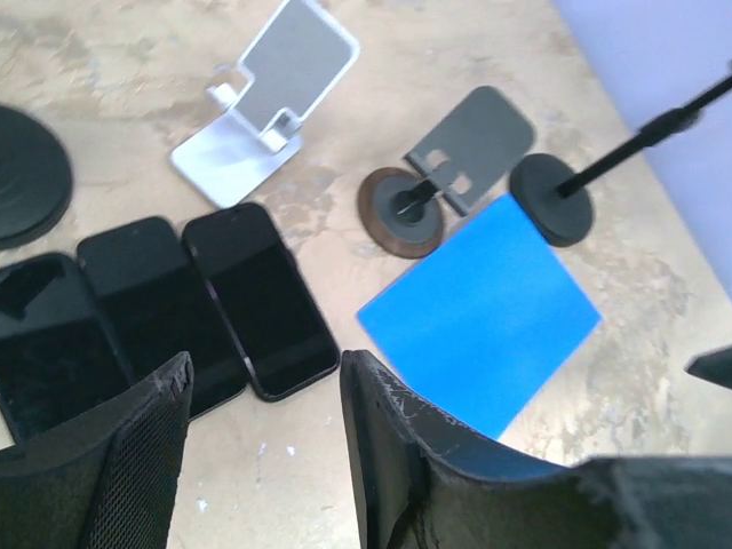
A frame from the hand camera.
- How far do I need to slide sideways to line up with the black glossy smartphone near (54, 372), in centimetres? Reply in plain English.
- The TCP must translate sideways to align with the black glossy smartphone near (54, 372), by 14.8 centimetres to the left.
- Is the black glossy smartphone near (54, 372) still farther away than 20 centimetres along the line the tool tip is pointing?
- No.
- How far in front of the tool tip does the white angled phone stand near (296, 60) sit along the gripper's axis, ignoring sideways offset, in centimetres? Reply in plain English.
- The along-axis distance from the fingertips to the white angled phone stand near (296, 60) works out to 27.0 centimetres.
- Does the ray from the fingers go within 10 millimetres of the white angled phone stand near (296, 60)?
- No.
